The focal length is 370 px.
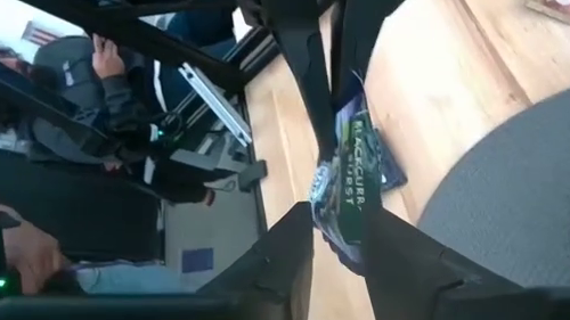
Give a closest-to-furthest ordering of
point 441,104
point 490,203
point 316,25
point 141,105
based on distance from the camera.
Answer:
point 316,25 < point 490,203 < point 441,104 < point 141,105

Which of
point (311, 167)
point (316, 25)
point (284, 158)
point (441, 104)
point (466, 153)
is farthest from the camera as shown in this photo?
point (284, 158)

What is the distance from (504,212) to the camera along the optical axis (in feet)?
0.948

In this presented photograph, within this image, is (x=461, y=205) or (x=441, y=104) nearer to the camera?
(x=461, y=205)

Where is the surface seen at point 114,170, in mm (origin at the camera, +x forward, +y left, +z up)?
(1475, 663, -40)

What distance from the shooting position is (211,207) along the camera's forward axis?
2025 millimetres

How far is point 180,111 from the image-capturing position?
28.27 inches

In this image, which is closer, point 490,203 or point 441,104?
point 490,203

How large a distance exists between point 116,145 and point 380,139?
51.2 centimetres

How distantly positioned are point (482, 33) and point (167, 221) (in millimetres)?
2280

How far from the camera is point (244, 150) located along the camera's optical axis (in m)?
0.572

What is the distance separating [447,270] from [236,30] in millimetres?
668

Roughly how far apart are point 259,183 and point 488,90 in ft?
1.042

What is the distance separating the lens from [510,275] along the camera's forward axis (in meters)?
0.276

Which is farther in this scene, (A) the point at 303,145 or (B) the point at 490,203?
(A) the point at 303,145

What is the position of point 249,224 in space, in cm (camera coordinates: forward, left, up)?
(52.1, 4.9, -9.1)

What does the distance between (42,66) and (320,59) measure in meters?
1.592

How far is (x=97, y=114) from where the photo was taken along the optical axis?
0.666 meters

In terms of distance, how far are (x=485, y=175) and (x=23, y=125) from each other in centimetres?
146.1

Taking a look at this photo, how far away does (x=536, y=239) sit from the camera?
0.882 ft

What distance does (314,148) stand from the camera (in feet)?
1.527

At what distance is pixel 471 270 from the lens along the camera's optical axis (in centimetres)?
6.4

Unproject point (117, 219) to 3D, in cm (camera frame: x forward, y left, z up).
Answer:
(214.5, 94.4, -33.6)
